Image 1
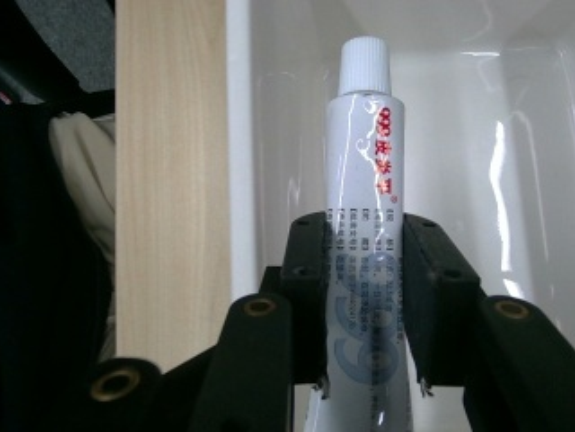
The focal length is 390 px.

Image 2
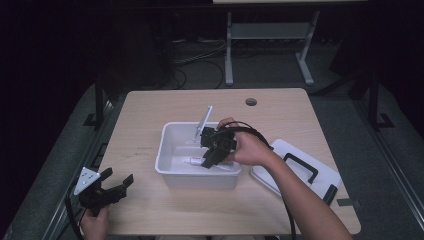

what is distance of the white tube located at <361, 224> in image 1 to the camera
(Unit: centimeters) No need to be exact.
8 centimetres
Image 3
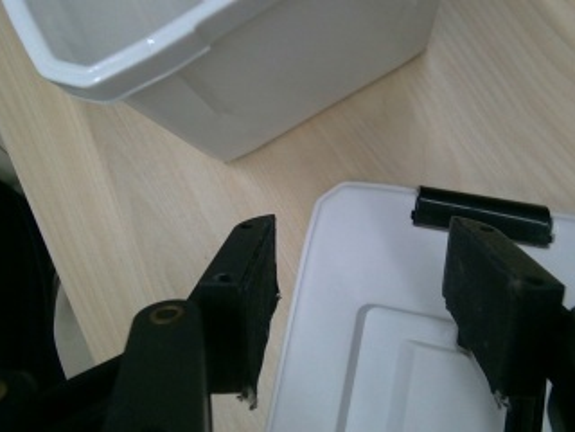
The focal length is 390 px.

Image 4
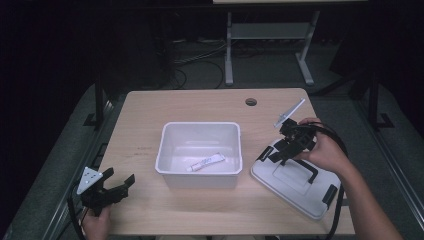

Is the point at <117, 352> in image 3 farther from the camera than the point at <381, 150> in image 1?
yep
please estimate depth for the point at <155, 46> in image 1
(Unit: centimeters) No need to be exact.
27 centimetres
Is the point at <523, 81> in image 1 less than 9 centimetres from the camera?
nope
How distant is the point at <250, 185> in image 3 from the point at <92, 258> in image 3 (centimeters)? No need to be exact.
12 centimetres
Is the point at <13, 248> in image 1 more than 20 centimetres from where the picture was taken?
yep
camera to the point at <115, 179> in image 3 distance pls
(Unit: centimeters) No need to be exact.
27 centimetres
